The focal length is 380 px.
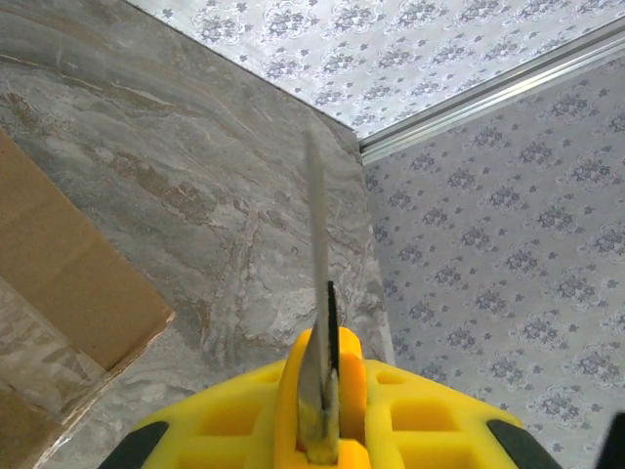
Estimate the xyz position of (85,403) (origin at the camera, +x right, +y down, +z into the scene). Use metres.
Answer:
(-0.095, 0.069, 0.155)

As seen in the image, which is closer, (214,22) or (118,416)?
(118,416)

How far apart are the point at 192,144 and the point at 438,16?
371 mm

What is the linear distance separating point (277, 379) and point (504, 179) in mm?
695

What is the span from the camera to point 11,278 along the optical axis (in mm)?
146

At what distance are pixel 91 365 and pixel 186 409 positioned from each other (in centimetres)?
11.9

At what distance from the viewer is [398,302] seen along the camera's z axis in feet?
2.540

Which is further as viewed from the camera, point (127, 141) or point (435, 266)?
point (435, 266)

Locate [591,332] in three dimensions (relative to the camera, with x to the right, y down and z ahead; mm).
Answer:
(414, 147, 572)

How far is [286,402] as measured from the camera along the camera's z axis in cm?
6.6

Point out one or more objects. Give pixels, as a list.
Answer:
- thin blade (317, 254)

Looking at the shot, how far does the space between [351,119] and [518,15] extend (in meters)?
0.316

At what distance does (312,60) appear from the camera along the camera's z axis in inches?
22.23

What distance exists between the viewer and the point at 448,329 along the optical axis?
0.707m

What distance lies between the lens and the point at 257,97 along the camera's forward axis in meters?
0.564

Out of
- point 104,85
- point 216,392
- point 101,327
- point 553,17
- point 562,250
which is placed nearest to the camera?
point 216,392

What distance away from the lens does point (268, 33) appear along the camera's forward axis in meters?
0.504

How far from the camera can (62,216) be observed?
0.539ft
